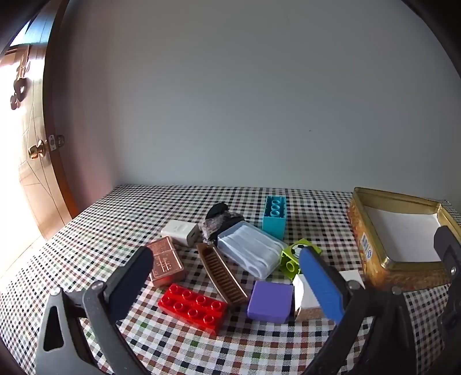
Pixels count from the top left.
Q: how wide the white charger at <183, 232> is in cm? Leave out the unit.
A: 3.5
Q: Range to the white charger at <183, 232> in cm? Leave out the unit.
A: 26.0
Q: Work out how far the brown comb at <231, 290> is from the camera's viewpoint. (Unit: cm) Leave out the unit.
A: 18.2
